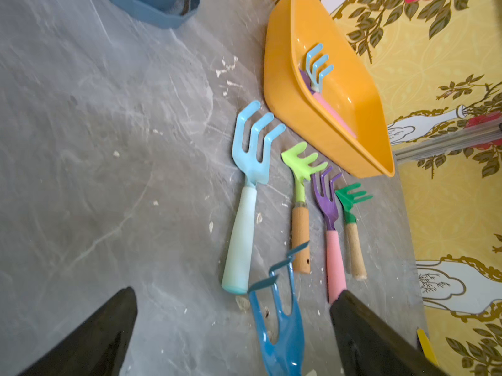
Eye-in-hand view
[INFO] the pink handle at (336, 277) left-right relation to gripper: right
[INFO] the pale handle at (357, 265) horizontal side vs hand: right
[INFO] approach-axis distance from the gripper tips to the pale handle at (357, 265): 19 cm
[INFO] gripper advance needed to reach the pink handle at (336, 277): 15 cm
